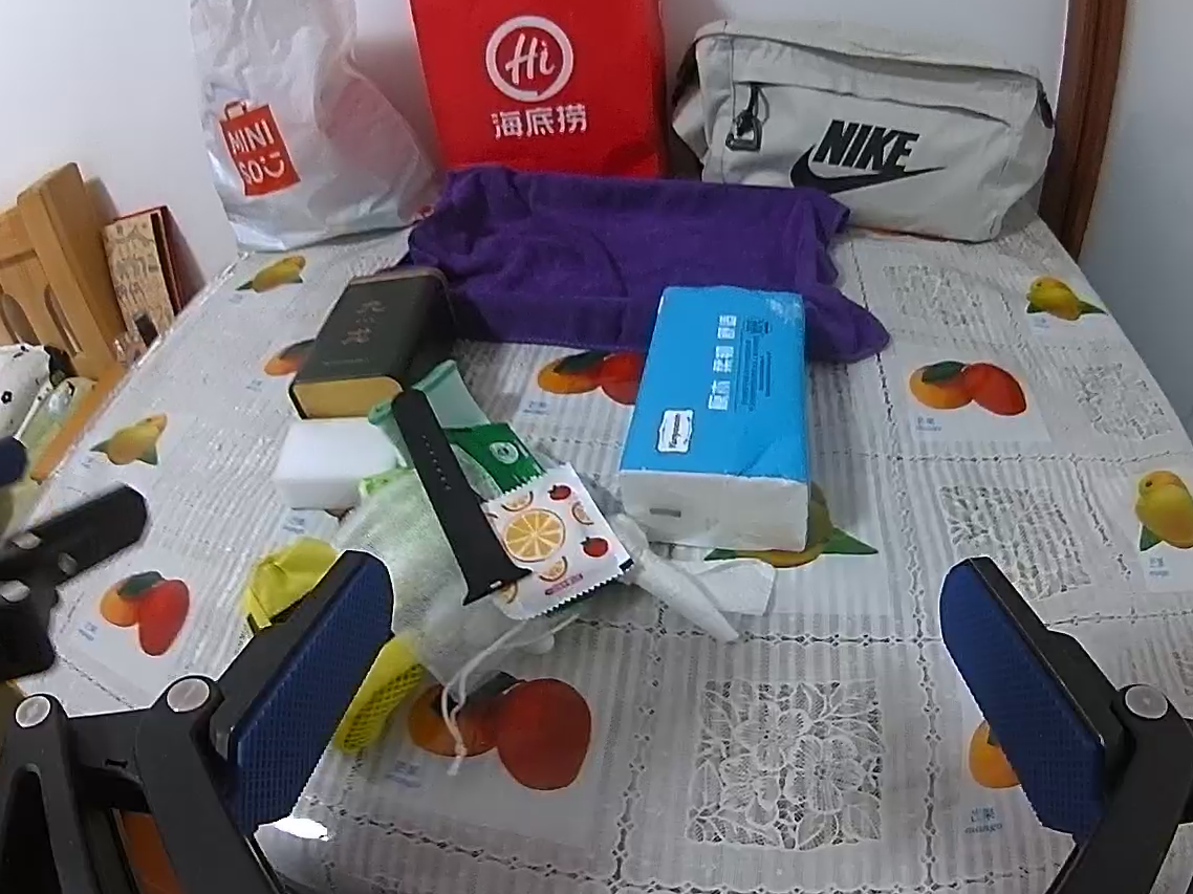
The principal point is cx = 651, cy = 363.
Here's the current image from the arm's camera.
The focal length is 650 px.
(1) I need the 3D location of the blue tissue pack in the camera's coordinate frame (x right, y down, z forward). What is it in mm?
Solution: (21, 44, 286)
